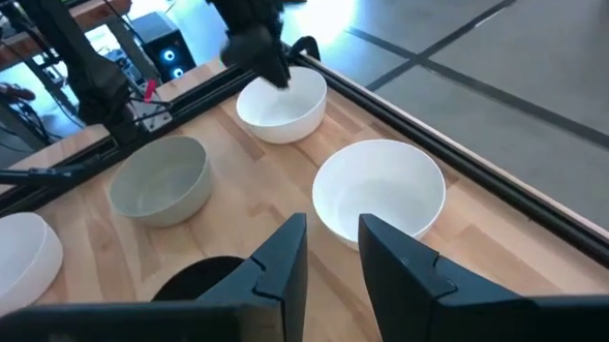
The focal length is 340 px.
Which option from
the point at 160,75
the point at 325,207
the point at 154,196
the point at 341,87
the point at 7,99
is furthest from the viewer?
the point at 160,75

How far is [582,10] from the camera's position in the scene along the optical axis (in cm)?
210.4

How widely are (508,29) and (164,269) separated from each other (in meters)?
2.499

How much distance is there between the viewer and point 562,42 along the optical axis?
1.946 metres

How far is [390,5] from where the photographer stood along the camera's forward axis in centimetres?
269.0

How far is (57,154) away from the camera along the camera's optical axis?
0.711 m

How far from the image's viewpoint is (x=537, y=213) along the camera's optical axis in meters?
0.395

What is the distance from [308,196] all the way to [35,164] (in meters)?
0.605

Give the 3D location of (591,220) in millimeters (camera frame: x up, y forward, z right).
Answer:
(-189, 1254, 1093)

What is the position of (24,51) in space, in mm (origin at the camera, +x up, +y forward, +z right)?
(489, 1379, -1144)

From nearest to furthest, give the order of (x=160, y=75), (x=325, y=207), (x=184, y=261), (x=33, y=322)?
(x=33, y=322) < (x=325, y=207) < (x=184, y=261) < (x=160, y=75)

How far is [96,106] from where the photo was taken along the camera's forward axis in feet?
1.871

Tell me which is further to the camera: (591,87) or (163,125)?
(591,87)

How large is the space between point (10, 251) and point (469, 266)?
2.155 feet

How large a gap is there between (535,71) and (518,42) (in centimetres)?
30.6

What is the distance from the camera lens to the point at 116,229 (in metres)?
0.544

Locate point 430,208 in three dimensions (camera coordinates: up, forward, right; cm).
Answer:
(-4.6, 41.4, 15.6)

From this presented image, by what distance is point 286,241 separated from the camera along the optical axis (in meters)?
0.082

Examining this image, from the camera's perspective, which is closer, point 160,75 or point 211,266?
point 211,266

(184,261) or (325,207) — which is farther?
(184,261)

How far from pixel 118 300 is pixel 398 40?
92.24 inches

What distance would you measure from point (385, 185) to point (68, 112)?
2.614 metres

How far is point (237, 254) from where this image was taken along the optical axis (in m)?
0.465
